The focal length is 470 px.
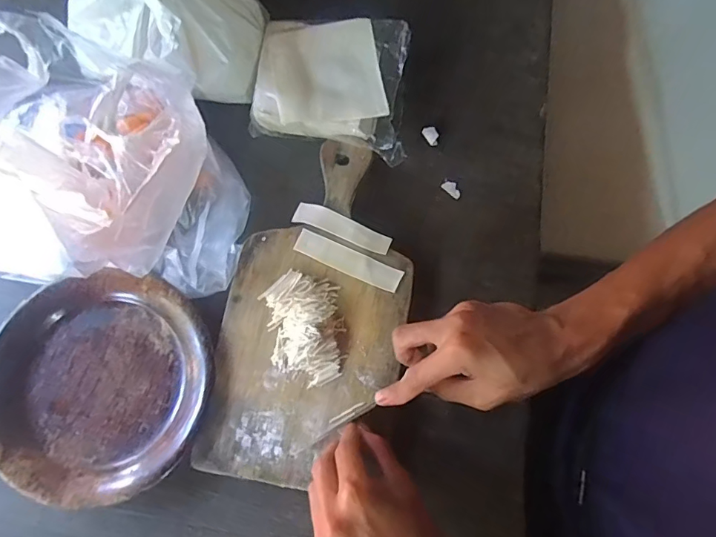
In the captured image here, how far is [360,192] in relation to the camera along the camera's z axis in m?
0.450

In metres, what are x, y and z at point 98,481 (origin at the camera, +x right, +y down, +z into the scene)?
(-0.209, 0.172, 0.381)

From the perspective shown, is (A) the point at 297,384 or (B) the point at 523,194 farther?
(B) the point at 523,194

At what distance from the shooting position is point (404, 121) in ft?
1.566

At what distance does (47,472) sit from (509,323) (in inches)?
15.19

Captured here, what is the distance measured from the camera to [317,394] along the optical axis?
1.317 feet

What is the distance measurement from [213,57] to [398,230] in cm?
22.8

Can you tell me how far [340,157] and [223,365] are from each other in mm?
220

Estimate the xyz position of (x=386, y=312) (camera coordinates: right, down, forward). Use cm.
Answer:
(2.6, 3.9, 41.6)

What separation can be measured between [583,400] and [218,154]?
0.399 meters

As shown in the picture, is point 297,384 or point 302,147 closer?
point 297,384

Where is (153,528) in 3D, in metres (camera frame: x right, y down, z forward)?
(-0.169, 0.216, 0.390)

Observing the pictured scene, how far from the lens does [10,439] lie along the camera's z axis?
0.389m

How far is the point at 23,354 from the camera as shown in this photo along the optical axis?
1.350 ft

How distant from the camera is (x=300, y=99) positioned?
1.436 ft

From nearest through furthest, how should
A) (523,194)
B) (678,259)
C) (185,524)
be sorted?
(678,259)
(185,524)
(523,194)

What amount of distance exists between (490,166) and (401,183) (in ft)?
0.300

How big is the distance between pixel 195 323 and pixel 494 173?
0.314 m

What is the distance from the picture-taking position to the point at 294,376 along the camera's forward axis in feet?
1.332

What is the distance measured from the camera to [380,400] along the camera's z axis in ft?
1.237

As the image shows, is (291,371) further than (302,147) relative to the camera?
No

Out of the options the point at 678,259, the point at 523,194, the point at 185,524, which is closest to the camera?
the point at 678,259

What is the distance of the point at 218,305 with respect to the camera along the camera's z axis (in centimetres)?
41.8
